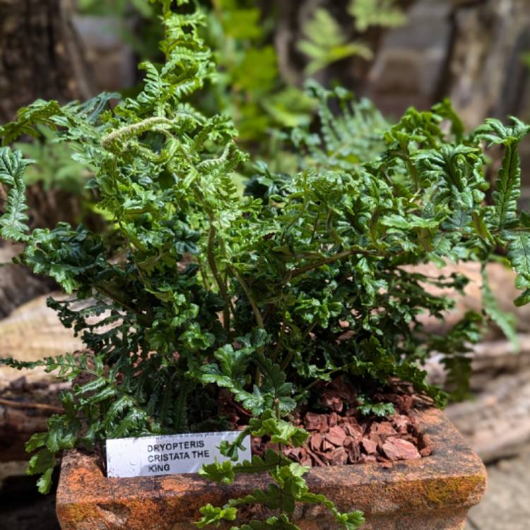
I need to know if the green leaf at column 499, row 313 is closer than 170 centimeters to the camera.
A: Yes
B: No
A
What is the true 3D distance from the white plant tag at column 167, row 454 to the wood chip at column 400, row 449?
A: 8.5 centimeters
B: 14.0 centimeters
B
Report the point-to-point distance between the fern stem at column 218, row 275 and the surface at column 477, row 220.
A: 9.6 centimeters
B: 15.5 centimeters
B
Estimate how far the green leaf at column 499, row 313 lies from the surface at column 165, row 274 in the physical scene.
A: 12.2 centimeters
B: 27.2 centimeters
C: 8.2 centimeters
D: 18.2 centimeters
B
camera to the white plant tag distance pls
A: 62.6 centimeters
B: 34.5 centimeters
A
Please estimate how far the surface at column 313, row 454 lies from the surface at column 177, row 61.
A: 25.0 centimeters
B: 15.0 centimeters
A
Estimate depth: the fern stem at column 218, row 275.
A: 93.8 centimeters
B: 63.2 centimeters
B
